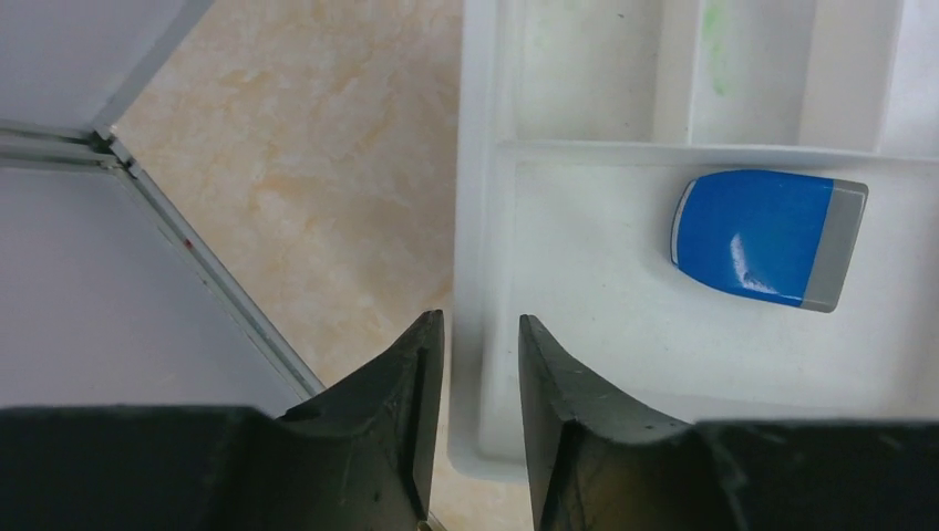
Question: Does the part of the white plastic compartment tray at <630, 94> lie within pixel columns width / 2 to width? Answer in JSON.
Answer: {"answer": "yes"}

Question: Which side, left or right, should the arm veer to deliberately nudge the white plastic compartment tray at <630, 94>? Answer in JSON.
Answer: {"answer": "right"}

